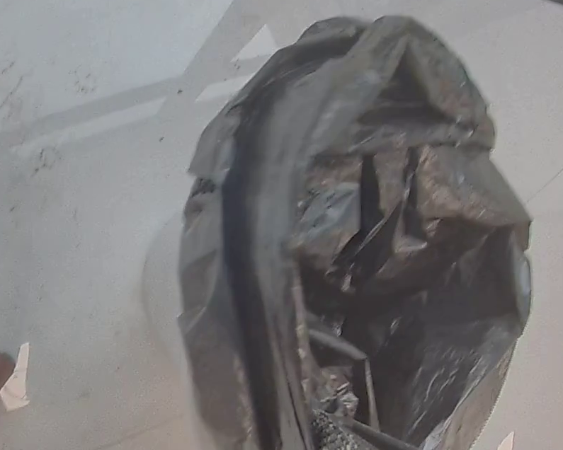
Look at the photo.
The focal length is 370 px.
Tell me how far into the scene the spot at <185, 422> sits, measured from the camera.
35.8cm
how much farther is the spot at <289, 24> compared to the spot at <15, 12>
16.3cm
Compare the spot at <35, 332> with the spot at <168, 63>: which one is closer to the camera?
the spot at <35, 332>
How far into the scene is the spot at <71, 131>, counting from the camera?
29.0cm
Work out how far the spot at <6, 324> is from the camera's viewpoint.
25.8cm
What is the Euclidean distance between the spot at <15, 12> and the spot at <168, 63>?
16.4cm
